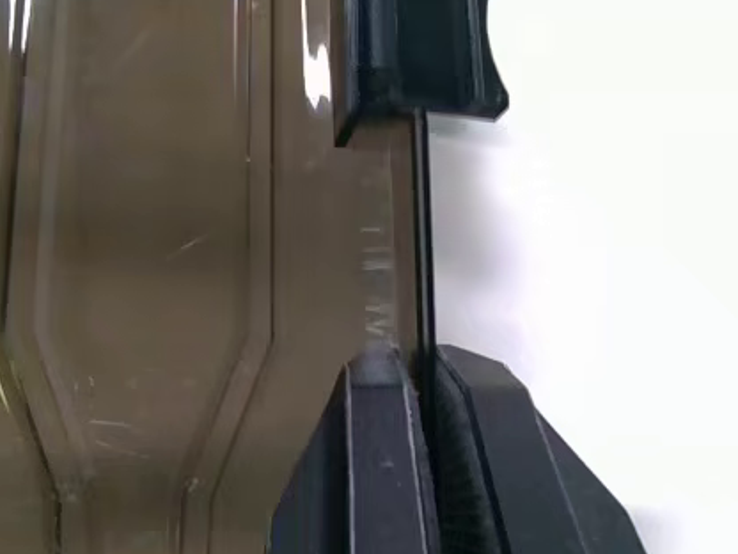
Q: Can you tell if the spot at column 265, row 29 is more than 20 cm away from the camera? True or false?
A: False.
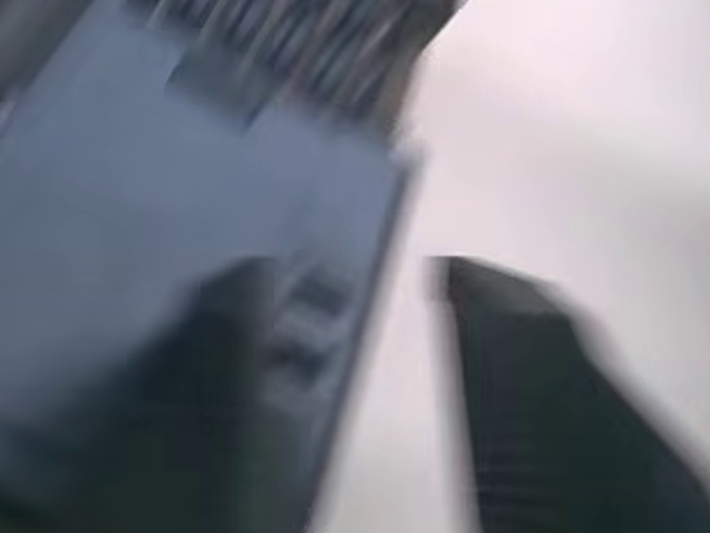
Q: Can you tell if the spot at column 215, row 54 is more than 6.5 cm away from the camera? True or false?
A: True.
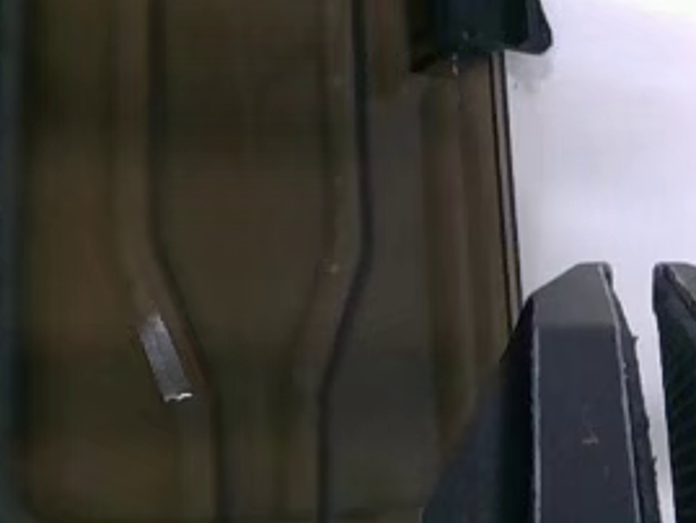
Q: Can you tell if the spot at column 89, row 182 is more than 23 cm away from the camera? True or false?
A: False.
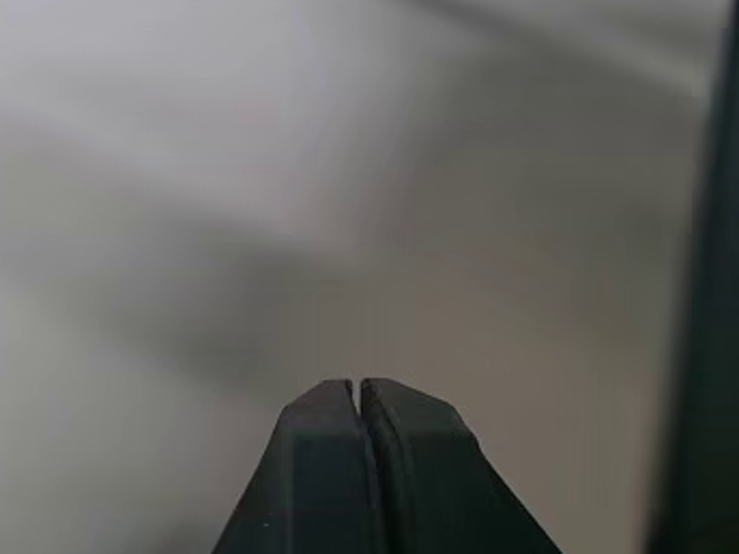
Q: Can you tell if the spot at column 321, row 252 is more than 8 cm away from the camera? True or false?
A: True.
